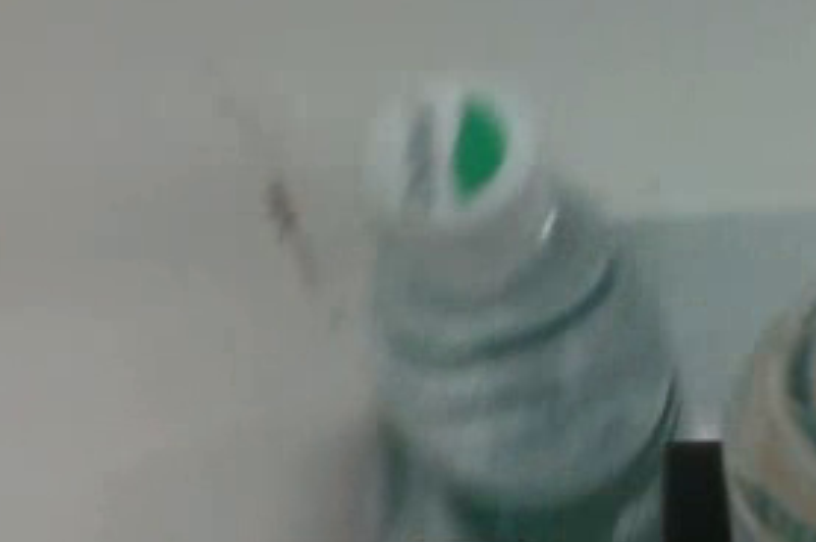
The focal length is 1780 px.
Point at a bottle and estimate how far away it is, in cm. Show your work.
Location: (525, 366)
Opposite edges: (379, 357), (668, 355)
Size in the image = √((668 - 379)² + (357 - 355)²) = 289 px
Real size ≈ 5.8 cm
Distance = focal length · real size / size in the image = 1780 · 5.8 / 289 = 35.7 cm
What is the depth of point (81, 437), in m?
0.498
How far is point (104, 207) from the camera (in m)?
0.535
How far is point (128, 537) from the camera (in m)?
0.482
